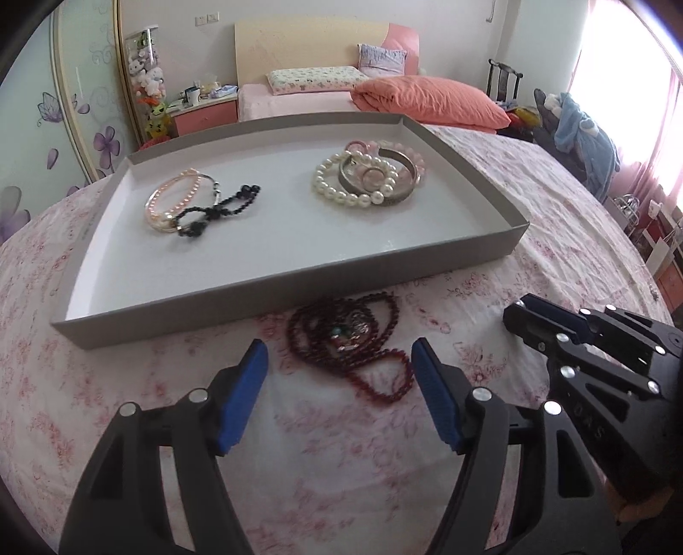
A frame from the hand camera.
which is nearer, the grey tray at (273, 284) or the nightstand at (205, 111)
the grey tray
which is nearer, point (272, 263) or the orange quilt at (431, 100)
point (272, 263)
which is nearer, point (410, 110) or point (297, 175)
point (297, 175)
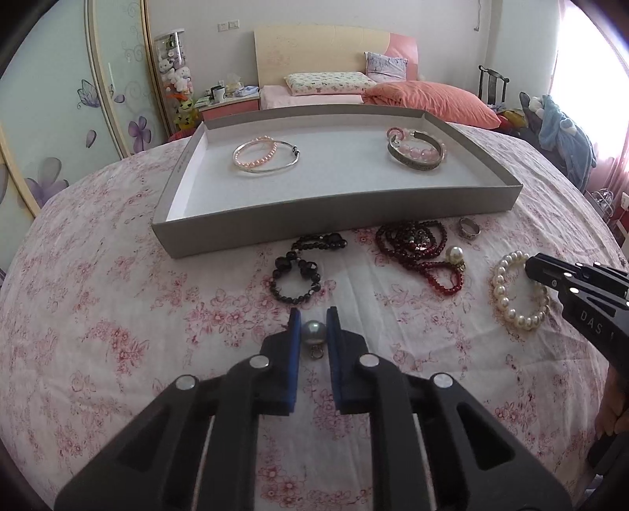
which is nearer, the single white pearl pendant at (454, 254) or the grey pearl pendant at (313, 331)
the grey pearl pendant
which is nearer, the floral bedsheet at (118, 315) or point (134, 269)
the floral bedsheet at (118, 315)
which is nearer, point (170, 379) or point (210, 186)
point (170, 379)
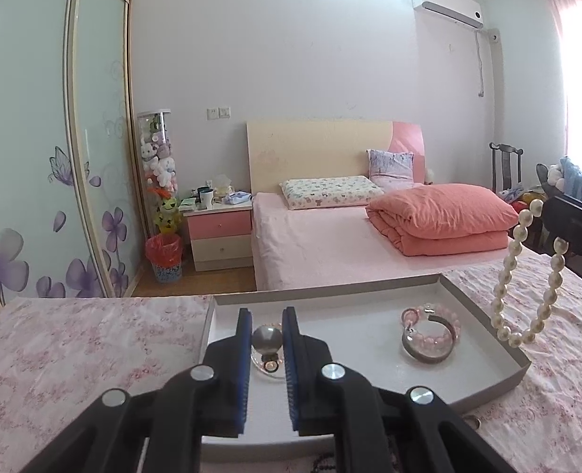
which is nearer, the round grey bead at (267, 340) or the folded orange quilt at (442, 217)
the round grey bead
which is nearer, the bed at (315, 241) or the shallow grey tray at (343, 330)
the shallow grey tray
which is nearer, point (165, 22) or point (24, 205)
point (24, 205)
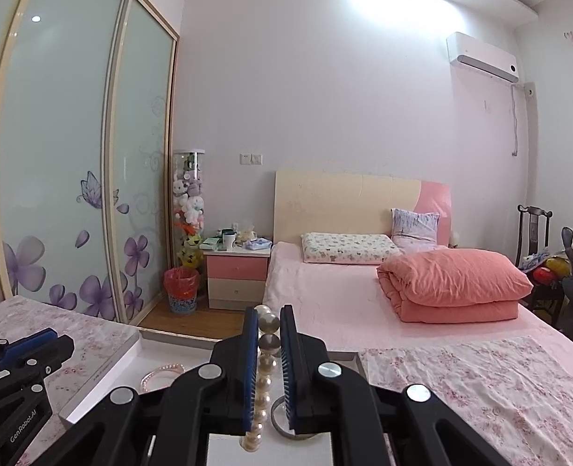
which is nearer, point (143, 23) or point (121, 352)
point (121, 352)
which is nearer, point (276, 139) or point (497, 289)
point (497, 289)
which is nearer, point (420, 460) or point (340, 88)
point (420, 460)
